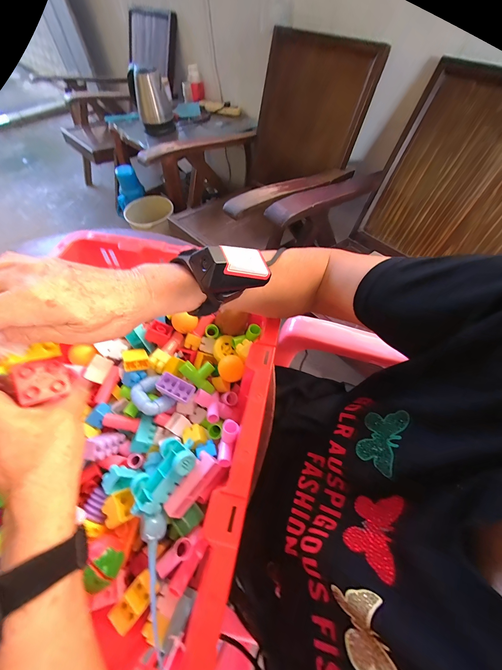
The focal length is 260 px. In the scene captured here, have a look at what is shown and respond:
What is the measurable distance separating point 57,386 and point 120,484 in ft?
0.574

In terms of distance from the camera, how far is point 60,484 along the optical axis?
0.184 meters

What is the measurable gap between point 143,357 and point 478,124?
1.004 m

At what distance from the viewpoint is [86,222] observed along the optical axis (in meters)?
1.518

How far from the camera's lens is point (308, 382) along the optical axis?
493 millimetres

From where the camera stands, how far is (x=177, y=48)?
1.237 metres

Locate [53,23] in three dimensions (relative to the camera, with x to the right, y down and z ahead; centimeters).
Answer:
(-123.4, -194.9, 164.8)

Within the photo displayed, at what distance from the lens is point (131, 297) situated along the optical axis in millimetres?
211

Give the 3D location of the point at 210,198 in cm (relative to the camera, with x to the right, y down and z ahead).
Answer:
(-21.6, -73.2, 141.4)

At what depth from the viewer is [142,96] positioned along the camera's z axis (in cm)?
104.8

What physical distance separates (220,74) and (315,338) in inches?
53.93

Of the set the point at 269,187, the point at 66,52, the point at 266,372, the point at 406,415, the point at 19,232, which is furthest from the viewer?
the point at 66,52

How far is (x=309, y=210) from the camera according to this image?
708mm

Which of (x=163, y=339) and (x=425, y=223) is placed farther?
(x=425, y=223)

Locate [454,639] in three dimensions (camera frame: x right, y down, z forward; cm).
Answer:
(11.3, 16.9, 14.7)

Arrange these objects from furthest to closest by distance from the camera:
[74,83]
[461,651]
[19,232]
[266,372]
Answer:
[19,232] → [74,83] → [266,372] → [461,651]

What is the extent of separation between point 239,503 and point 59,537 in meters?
0.126

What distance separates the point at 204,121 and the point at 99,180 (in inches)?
32.21

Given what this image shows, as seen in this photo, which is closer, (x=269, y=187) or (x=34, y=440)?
(x=34, y=440)

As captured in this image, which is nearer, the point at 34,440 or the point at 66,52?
the point at 34,440

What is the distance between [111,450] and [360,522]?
293mm

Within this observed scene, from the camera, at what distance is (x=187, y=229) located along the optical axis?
3.365 feet

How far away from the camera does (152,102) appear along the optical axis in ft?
3.469
